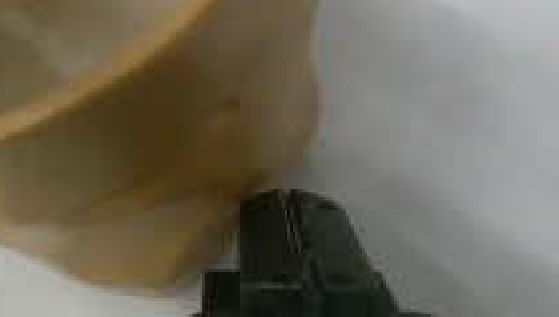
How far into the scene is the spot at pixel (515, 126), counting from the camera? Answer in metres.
The camera is 0.126 m from the spot at pixel (515, 126).
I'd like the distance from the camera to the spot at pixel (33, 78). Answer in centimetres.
It's 12.7 cm away.
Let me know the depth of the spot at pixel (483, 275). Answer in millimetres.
114 mm.
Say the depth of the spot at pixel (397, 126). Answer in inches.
The spot at pixel (397, 126) sits about 5.0 in away.
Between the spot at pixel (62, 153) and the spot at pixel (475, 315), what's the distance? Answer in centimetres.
About 8.4 cm.
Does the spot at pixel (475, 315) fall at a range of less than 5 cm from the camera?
No.
